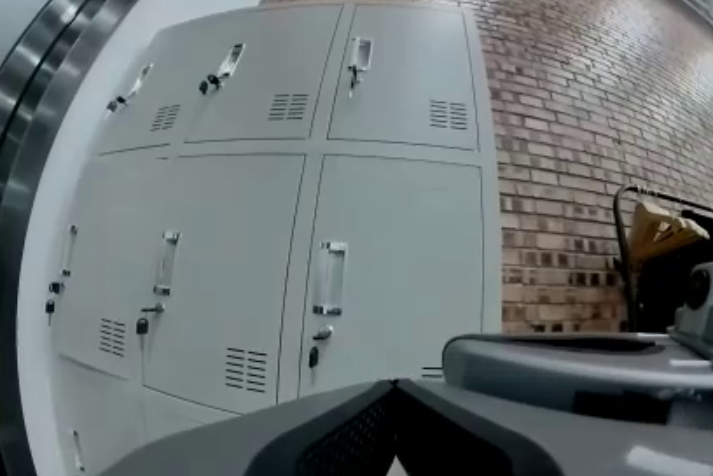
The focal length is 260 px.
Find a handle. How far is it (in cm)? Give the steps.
Pixel: (329, 263)
Edge pixels: (327, 315), (333, 242)
Size in the image = √((333 - 327)² + (315 - 242)²) = 73 px
Actual size ≈ 10.7 cm
Distance = focal length · actual size / size in the image = 260 · 10.7 / 73 = 38.1 cm
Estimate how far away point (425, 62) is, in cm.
45.4
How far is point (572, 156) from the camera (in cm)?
89.8
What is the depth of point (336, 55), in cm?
45.1
